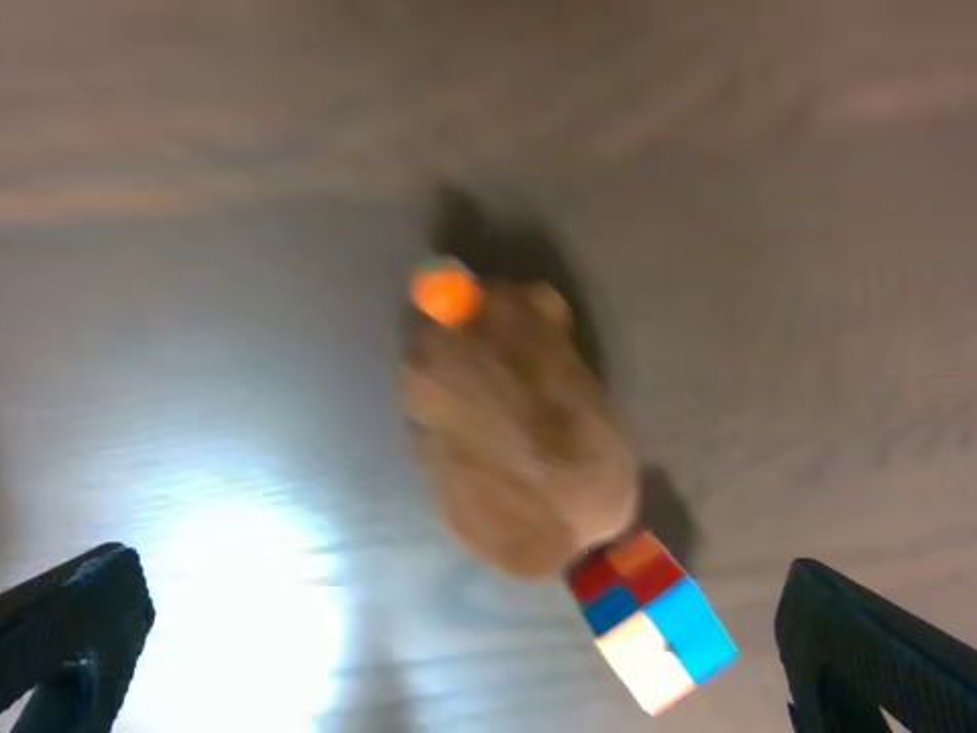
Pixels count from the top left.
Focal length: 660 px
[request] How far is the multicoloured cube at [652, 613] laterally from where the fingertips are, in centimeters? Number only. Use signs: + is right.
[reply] 8.5
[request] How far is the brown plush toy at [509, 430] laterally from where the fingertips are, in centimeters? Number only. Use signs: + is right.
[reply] 1.9
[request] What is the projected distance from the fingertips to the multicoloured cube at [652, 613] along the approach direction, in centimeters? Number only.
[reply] 14.1
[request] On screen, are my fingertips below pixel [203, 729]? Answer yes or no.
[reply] no
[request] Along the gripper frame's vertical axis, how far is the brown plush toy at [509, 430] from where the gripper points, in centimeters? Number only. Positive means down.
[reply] 4.5
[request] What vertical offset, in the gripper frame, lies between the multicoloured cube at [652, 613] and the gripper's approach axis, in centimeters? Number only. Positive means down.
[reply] 14.3
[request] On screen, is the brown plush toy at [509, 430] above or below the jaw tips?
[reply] above
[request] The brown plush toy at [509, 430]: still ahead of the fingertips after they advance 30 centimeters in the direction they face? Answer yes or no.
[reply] no
